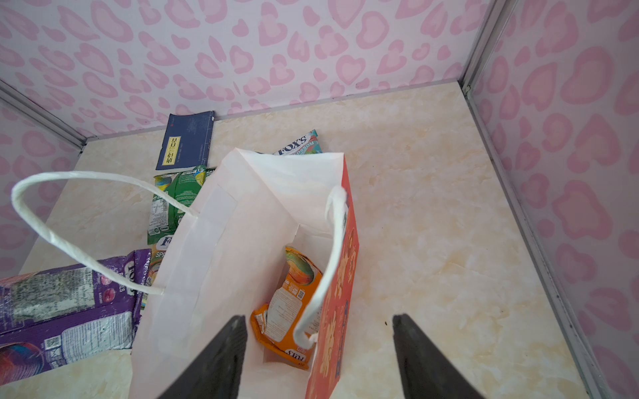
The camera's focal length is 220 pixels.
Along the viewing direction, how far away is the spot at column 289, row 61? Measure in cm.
Looks like 54.7 centimeters.

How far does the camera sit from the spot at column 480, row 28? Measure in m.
Approximately 0.483 meters.

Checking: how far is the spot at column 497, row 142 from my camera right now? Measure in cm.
51.6 centimeters, roughly.

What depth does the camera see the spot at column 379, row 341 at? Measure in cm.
About 36.1 centimeters.

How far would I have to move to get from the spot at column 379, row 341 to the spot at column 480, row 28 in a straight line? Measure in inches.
They're about 24.7 inches apart.

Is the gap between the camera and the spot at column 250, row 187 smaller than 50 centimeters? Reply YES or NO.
YES

